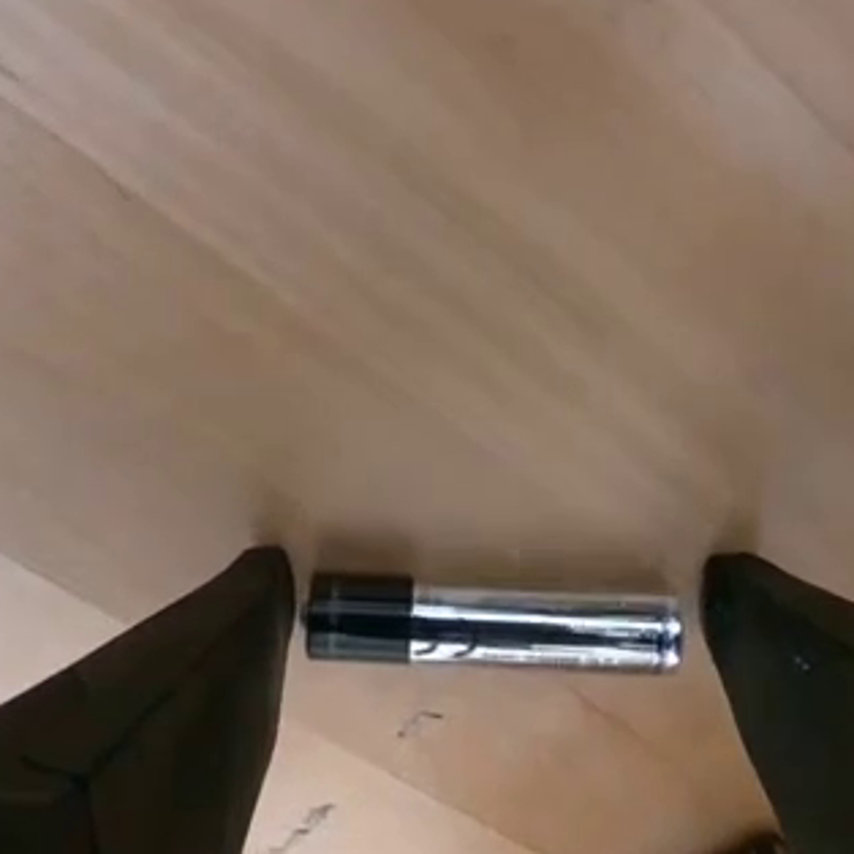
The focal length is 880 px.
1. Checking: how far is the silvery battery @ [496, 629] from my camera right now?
9.6 cm
